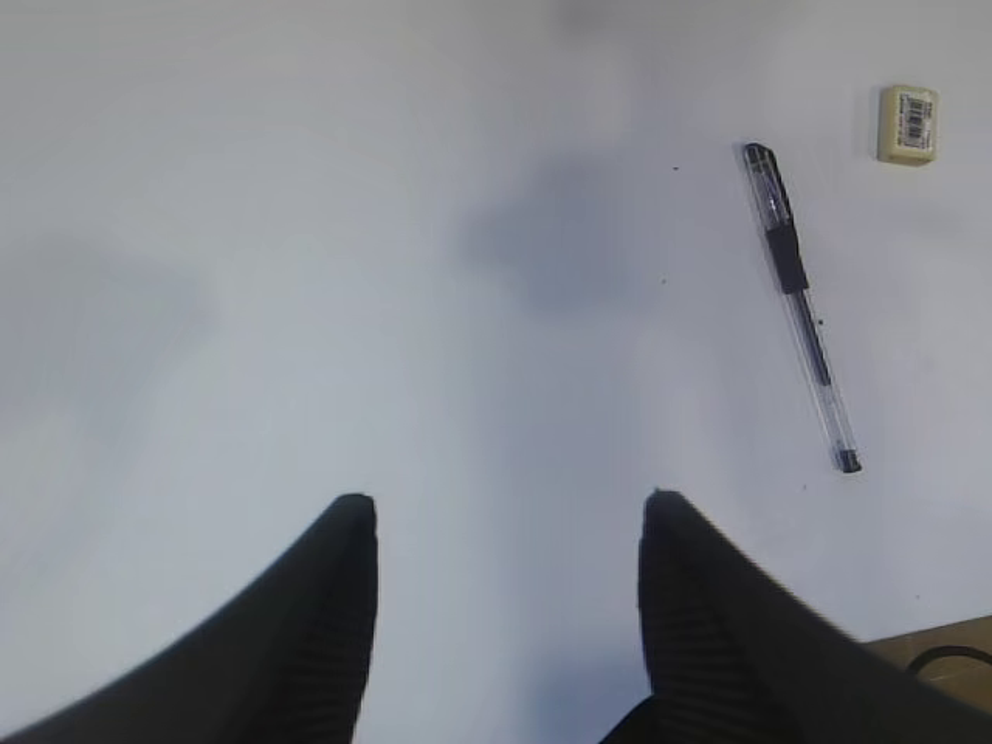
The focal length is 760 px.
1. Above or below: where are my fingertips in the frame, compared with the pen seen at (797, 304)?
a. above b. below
b
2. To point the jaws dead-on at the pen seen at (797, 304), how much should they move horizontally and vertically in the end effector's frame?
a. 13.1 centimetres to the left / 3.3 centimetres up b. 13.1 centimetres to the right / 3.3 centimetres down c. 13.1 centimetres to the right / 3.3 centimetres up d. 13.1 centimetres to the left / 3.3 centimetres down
b
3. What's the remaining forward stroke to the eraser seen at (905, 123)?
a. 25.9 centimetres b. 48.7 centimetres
a
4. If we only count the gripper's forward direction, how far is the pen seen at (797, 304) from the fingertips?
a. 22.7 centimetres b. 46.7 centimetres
a
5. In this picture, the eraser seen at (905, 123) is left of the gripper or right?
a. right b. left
a
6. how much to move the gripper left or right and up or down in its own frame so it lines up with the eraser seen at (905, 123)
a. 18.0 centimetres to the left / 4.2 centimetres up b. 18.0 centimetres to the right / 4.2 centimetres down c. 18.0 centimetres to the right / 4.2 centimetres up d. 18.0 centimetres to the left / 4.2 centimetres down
c
